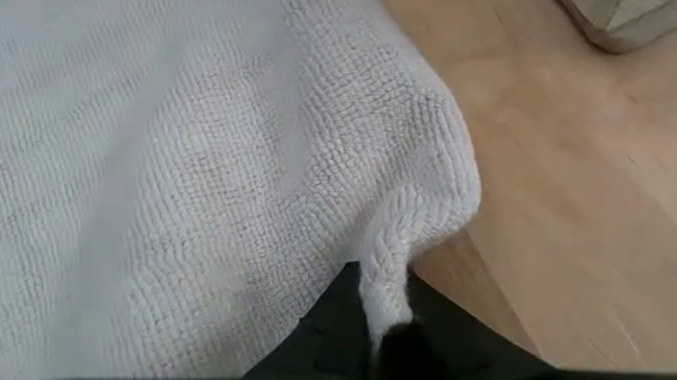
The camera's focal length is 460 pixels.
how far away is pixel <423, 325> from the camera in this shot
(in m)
approx. 0.072 m
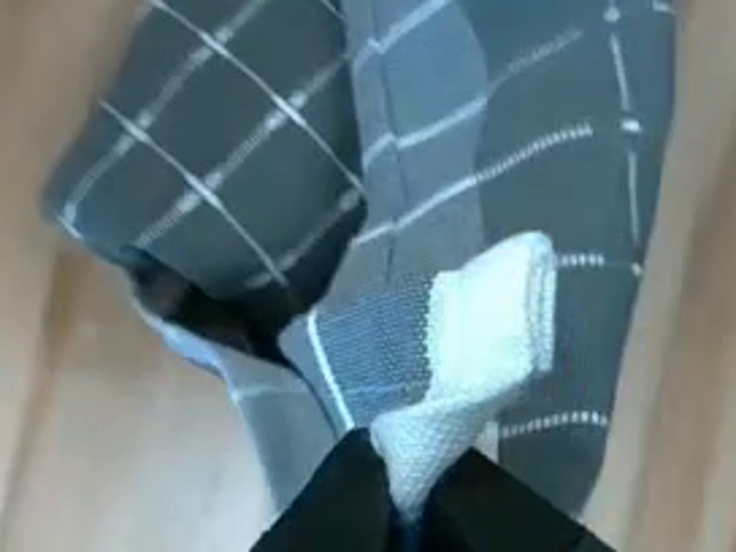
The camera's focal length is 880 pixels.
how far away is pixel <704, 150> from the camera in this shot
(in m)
approx. 0.356 m
